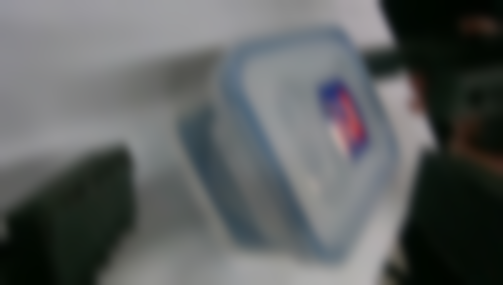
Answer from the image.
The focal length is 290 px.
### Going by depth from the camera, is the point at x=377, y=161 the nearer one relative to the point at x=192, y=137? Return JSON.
{"value": false}

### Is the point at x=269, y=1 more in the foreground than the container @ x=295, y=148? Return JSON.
{"value": false}

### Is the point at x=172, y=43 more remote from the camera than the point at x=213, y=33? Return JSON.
{"value": false}

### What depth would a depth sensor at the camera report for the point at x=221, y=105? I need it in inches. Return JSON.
{"value_in": 3.8}

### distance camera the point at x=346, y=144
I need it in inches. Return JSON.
{"value_in": 5.3}

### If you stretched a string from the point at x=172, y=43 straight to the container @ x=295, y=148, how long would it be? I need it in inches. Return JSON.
{"value_in": 3.4}

